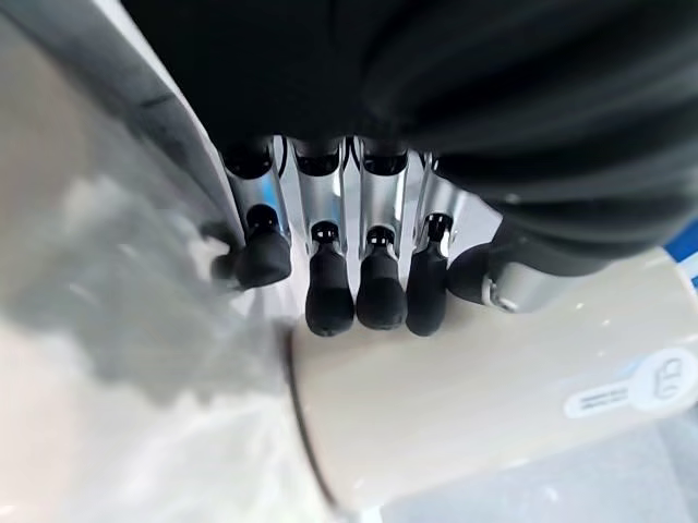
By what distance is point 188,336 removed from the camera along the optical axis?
9.0 cm

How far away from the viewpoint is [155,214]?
0.287ft

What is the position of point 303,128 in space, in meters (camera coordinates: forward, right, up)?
(0.076, -0.012, 0.034)

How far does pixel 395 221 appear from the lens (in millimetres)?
145

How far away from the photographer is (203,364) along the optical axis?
3.71 inches

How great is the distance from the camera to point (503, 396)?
0.14 m

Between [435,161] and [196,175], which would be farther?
[196,175]

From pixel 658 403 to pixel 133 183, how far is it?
0.638 feet

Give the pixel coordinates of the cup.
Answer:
[480,392]

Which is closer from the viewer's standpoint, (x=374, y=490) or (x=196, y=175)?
(x=196, y=175)

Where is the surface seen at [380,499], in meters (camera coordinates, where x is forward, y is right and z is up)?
(0.162, 0.012, -0.104)

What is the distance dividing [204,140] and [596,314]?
0.529 ft

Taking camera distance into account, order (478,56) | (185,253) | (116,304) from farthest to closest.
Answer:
(185,253) → (116,304) → (478,56)

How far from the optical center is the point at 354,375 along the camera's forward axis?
0.516 ft

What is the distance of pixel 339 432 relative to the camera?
0.518 feet

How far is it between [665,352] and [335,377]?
0.13m

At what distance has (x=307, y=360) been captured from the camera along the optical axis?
0.539 ft

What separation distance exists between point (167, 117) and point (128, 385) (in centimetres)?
7.6
